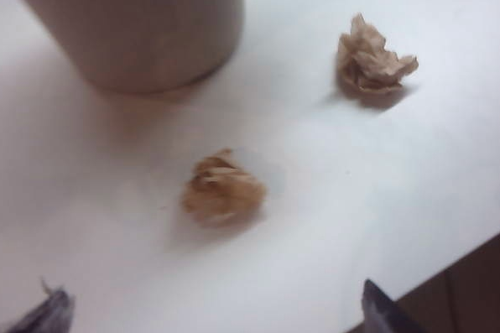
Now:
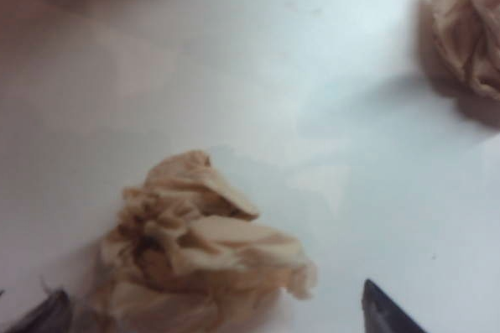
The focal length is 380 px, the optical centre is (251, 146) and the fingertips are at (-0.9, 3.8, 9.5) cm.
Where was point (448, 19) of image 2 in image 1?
[344, 62]
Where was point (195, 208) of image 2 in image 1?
[212, 164]
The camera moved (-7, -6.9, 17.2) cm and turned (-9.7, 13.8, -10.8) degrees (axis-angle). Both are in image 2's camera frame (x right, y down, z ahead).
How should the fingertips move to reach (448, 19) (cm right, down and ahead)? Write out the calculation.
Match in image 1: (344, 62)
Lens distortion: small
Corrected for the turn = (344, 62) rotated by (9.7, -13.8, 10.8) degrees = (274, 7)
Parallax in x = 274 − 448 = -174 px
Pixels from centre = 274 − 251 = 23 px
Depth = (focal length × move right − pixels from centre × move ahead) ÷ parallax = (380 × (-7) − 23 × 17.2) ÷ (-174) = (-2660 − 395.6) ÷ (-174) = -3055.6 ÷ (-174) = 17.6 cm
Right of the camera = (x − centre x) × depth ÷ focal length = (448 − 251) × 17.6 ÷ 380 = 9.1 cm
Down from the camera = (y − centre y) × depth ÷ focal length = (19 − 146) × 17.6 ÷ 380 = -5.9 cm
From the fingertips = (right, down, depth) − fingertips = (9.1, -5.9, 17.6) − (-0.9, 3.8, 9.5) = (10.0, -9.7, 8.1) cm
Between the fingers? no
